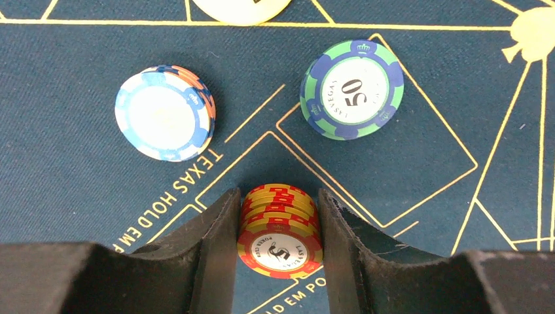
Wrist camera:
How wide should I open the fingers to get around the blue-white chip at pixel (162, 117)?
I'd put it at 3.9 centimeters.
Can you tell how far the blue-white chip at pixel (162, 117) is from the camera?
12.0 centimeters or so.
